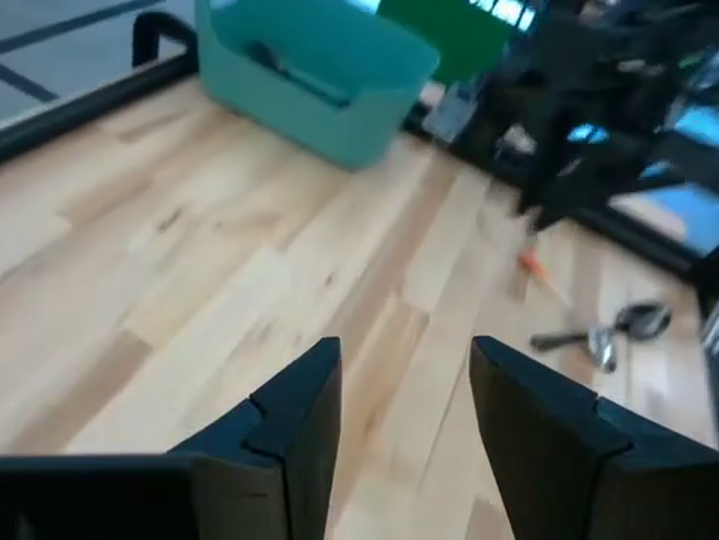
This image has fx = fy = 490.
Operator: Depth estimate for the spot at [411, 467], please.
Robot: about 36.7 cm
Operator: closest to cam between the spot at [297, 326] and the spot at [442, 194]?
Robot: the spot at [297, 326]
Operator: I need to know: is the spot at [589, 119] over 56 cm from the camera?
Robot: no
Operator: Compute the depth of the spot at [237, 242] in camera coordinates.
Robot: about 46.1 cm
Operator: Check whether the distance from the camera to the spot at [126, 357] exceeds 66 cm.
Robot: no
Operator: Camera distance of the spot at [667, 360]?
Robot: about 54.6 cm
